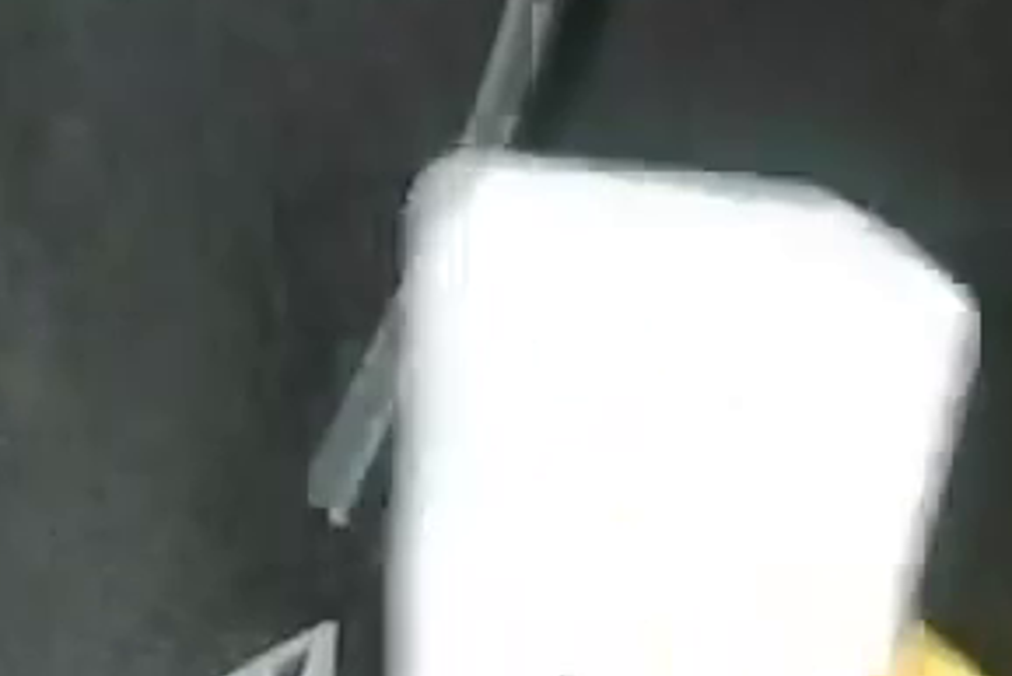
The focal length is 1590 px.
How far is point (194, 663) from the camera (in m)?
0.128
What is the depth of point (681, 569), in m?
0.108
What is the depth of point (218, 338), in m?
0.122
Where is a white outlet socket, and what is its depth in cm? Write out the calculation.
Location: (670, 523)
Opposite edges: (386, 554), (913, 602)
Apparent size = sqrt((913 - 386)**2 + (602 - 554)**2) = 529 px
Physical size ~ 3.6 cm
Distance = focal length * physical size / apparent size = 1590 * 3.6 / 529 = 10.8 cm
